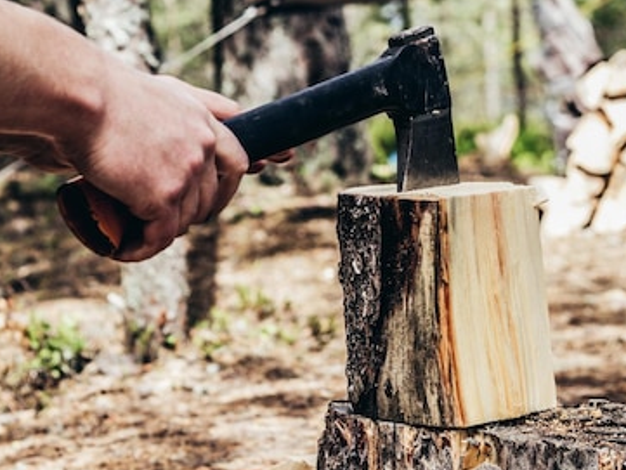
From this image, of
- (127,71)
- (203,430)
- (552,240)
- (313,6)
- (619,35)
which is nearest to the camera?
(127,71)

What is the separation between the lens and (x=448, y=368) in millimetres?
1765

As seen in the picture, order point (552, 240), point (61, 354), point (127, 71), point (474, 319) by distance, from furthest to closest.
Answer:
point (552, 240) > point (61, 354) > point (474, 319) > point (127, 71)

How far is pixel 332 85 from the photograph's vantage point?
153 centimetres

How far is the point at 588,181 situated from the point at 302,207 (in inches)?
75.3

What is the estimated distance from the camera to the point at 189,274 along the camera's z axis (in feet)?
16.9

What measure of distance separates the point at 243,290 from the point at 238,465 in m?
1.75

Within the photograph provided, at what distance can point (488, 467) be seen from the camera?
176 centimetres

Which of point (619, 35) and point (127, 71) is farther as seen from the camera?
point (619, 35)

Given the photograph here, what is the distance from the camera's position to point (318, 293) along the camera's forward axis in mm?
5006

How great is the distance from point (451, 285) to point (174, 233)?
2.32ft

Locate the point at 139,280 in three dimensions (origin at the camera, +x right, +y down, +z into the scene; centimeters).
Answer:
(-64, 17, 413)

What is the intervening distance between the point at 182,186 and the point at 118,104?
12 centimetres

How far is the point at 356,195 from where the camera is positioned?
1848 mm

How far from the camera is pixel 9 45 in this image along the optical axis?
916 millimetres

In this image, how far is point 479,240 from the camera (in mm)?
1750

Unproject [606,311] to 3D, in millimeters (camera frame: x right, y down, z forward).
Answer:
(1280, 332, 4889)

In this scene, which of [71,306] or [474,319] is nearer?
[474,319]

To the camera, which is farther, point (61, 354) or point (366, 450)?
point (61, 354)

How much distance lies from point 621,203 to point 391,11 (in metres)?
12.3

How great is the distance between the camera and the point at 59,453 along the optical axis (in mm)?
3232

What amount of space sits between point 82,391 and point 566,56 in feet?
16.8

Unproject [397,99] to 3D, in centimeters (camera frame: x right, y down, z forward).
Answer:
(13, -20, 165)
